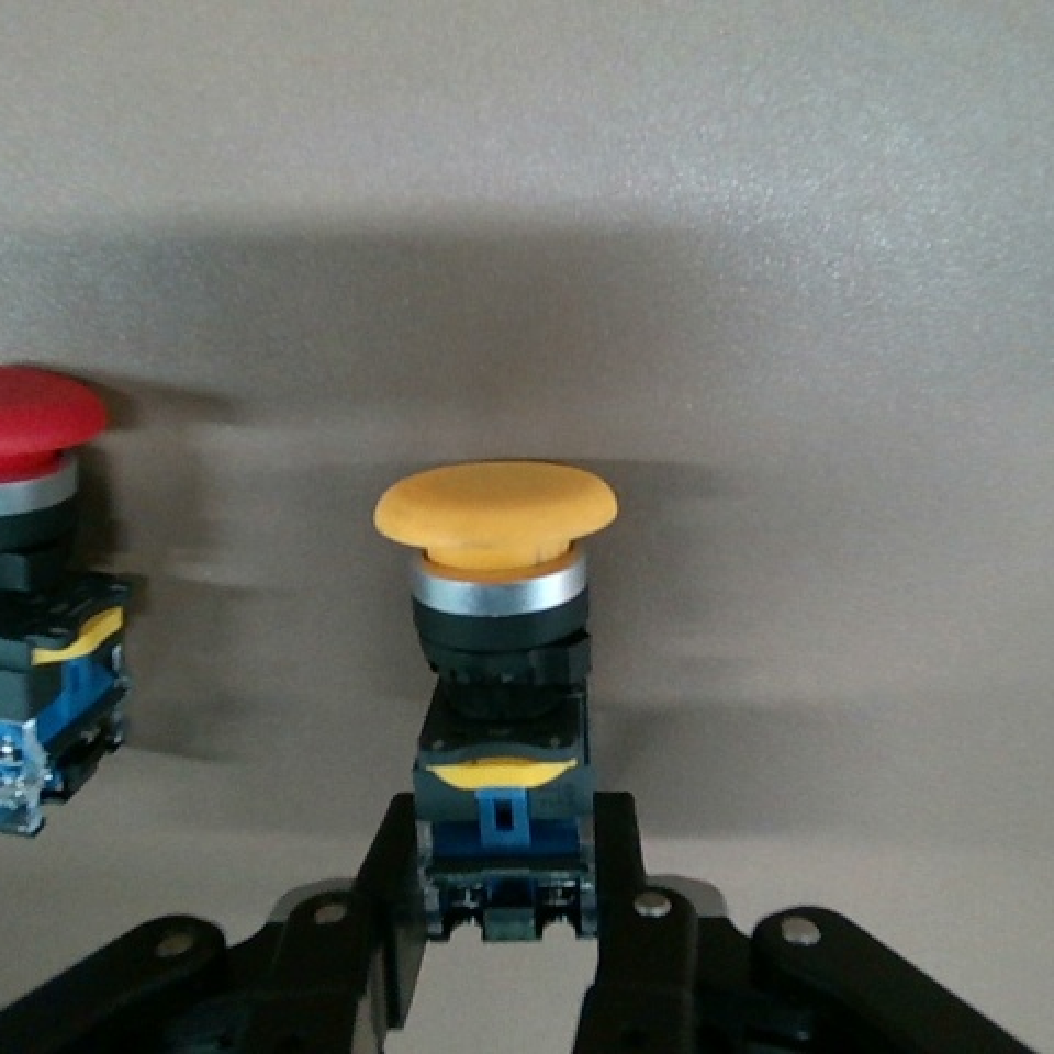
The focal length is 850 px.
### Quick question, how long is the yellow button at (477, 514)?
About 3.9 cm, I think.

